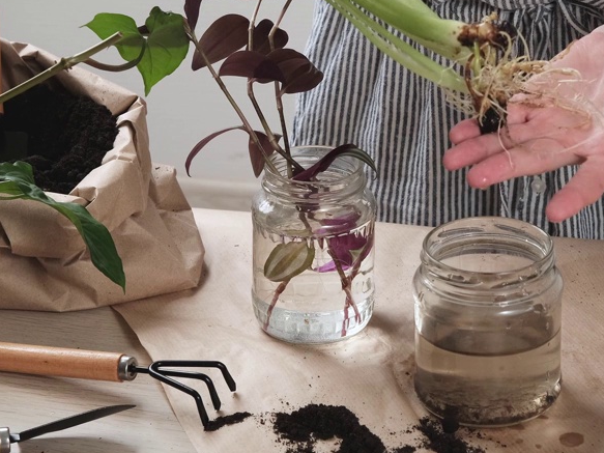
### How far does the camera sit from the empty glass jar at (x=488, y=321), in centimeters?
98.4 centimeters

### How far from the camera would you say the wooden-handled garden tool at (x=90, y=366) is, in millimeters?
997 millimeters

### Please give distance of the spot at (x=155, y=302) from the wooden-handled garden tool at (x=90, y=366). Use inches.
3.7 inches

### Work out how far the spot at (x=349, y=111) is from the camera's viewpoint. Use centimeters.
133.8 centimeters

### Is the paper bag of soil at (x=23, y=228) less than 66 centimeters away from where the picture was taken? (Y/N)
N

